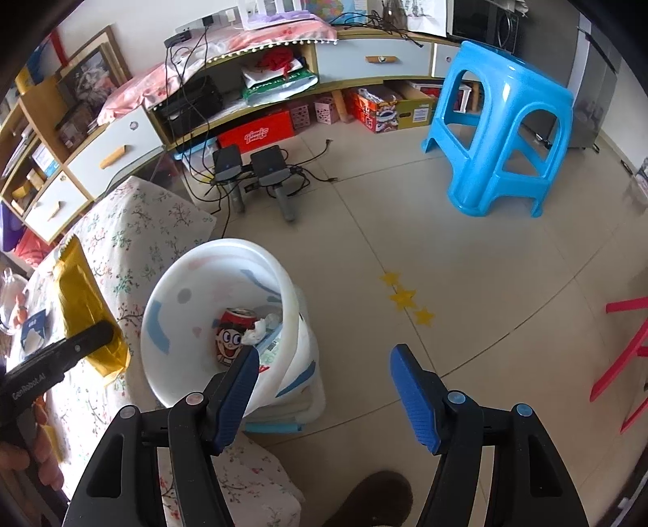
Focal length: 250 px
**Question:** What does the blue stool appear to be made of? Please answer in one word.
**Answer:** Plastic

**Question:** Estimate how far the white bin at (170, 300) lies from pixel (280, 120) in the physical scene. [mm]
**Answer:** 818

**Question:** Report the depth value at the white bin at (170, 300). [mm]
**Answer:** 259

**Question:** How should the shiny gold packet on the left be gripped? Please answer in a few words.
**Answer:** Gently, without crushing or puncturing it

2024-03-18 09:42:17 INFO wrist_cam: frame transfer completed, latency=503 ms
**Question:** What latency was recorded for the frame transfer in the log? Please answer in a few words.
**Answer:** 503 ms

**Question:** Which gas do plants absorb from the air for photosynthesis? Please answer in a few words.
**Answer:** Carbon dioxide

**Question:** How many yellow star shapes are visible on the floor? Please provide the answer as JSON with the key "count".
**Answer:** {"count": 3}

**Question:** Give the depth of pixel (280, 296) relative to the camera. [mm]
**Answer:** 345

